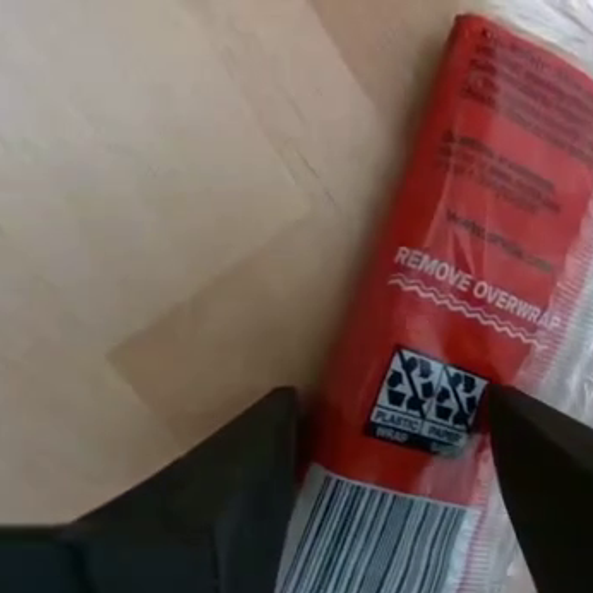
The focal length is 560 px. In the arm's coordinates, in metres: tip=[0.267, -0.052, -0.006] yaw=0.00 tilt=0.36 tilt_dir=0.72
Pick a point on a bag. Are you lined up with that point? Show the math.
Bag: at (578, 165)
Spot straight below the gripper: (400, 404)
Offset right in the picture ~ 0.037 m
Offset up in the picture ~ 0.047 m
Picture right, in the arm's axes = (cos(yaw), sin(yaw)) = (cos(0.00), sin(0.00)) = (1.000, 0.000)
Picture up, in the arm's axes = (-sin(yaw), cos(yaw)) = (0.000, 1.000)
Move = offset right * picture right + offset up * picture up = 0.037 * (1.000, 0.000) + 0.047 * (0.000, 1.000) = (0.037, 0.047) m
Target = tip + move = (0.267, -0.052) + (0.037, 0.047) = (0.304, -0.005) m
Length of the move = sqrt(0.037**2 + 0.047**2) = 0.060 m
Lined up (within 0.02 m)? 0.060 >= 0.02, so no
